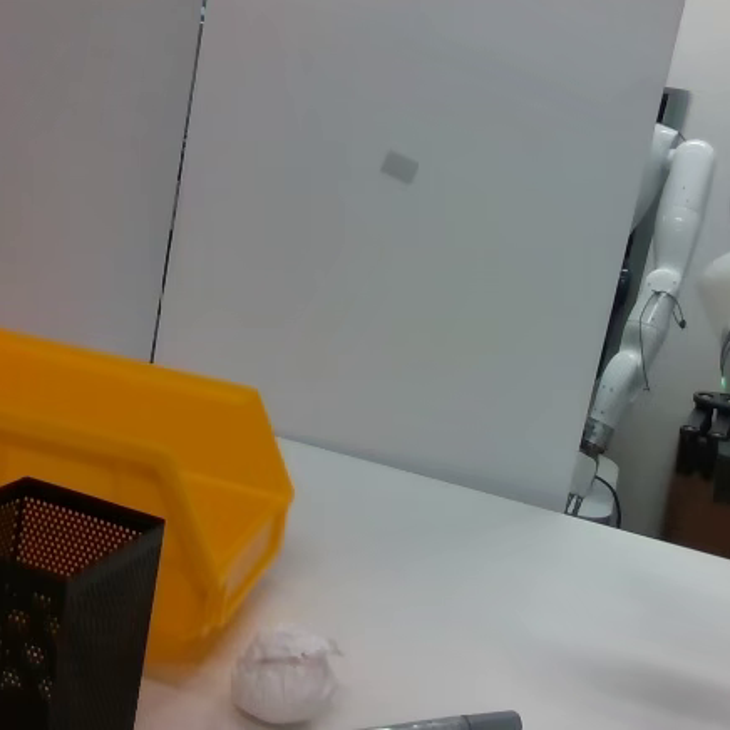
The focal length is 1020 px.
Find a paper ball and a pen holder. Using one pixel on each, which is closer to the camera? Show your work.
Paper ball: at (287, 672), depth: about 48.4 cm
Pen holder: at (24, 613), depth: about 37.4 cm
Depths: 37.4 < 48.4
Answer: pen holder
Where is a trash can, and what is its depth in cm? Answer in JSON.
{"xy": [57, 446], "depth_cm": 50.2}
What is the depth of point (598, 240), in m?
0.853
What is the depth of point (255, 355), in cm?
94.6
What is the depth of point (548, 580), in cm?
73.2
